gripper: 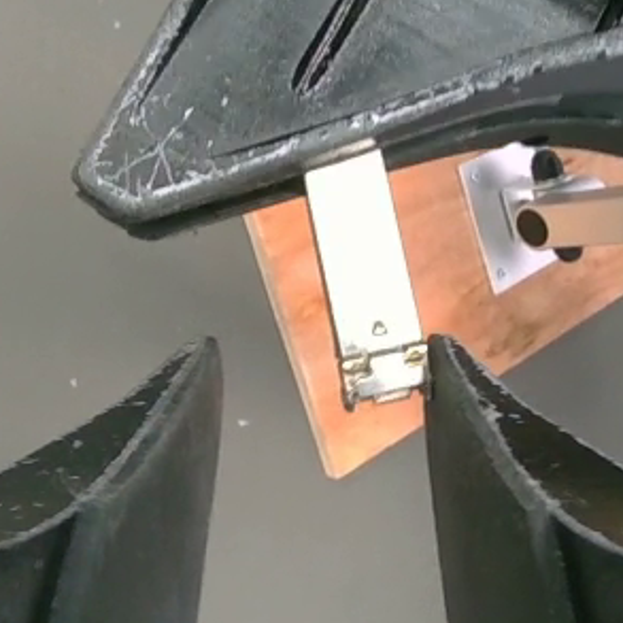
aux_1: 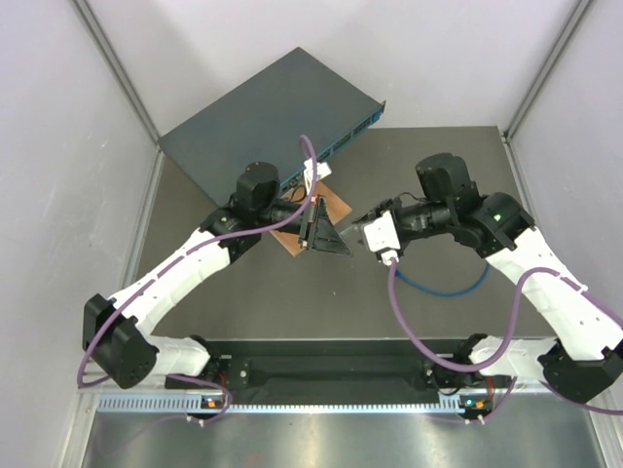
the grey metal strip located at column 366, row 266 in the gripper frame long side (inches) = 1.6
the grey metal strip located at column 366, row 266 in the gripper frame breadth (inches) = 0.5
